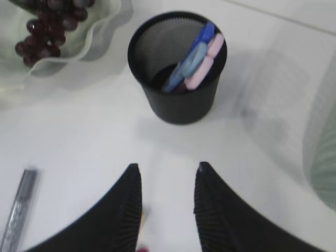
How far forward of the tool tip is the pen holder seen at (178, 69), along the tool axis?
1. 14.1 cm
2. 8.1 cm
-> 1. 14.1 cm
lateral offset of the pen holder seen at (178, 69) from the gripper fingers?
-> 1.4 cm right
